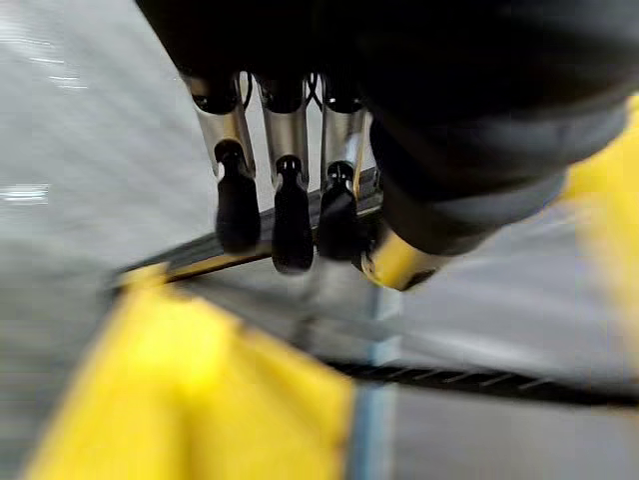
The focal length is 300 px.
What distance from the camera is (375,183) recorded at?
0.190 meters

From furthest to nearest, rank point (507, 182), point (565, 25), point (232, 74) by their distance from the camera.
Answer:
point (232, 74)
point (507, 182)
point (565, 25)

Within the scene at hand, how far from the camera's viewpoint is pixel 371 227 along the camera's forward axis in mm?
115

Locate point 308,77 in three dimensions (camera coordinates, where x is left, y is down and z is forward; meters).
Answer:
(0.006, -0.049, 0.087)

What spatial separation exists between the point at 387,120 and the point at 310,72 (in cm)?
3.9

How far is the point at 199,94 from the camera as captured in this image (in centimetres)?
9.3

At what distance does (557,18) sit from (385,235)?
61mm

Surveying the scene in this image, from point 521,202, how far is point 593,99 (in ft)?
0.076

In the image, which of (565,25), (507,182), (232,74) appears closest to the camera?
(565,25)

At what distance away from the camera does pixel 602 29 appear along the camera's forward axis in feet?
0.117

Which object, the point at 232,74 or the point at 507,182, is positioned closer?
the point at 507,182

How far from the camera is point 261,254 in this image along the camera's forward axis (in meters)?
0.238

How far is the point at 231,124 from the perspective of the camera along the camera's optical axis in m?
0.091

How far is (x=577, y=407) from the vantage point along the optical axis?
0.388 ft

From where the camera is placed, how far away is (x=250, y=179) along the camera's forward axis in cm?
9.2

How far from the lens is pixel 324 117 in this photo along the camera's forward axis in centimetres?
9.3

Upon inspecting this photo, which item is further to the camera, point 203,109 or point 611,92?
point 203,109

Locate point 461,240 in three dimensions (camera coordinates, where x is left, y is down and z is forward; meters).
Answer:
(-0.033, -0.002, 0.074)

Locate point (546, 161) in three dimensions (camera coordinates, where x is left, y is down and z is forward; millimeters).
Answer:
(-35, -14, 49)

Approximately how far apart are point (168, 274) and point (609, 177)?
35.1cm

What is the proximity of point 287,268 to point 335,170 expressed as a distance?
3.4cm

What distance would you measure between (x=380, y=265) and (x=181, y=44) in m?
0.083

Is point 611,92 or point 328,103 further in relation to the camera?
point 328,103
